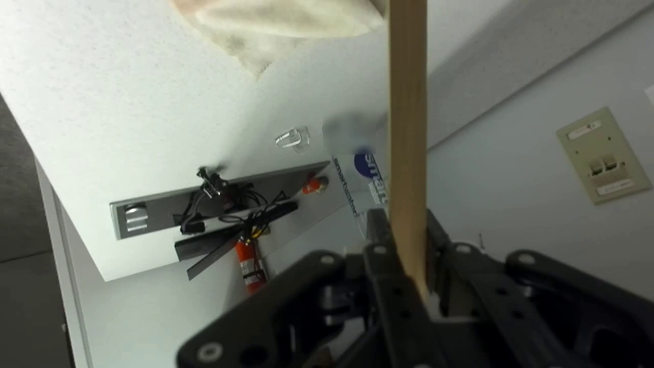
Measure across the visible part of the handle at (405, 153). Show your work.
True span ≈ 1.3 cm
Opposite edges: (390, 154), (425, 153)
Span in the image = √((425 − 390)² + (154 − 153)²) = 35 px
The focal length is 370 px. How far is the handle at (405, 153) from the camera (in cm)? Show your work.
Depth = focal length × true span ÷ span in the image = 370 × 1.3 ÷ 35 = 13.7 cm
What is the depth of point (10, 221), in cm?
250.0
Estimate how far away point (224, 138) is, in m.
0.64
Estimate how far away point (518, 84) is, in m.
0.56
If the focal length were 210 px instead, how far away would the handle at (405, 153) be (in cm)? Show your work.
Depth = focal length × true span ÷ span in the image = 210 × 1.3 ÷ 35 = 7.8 cm
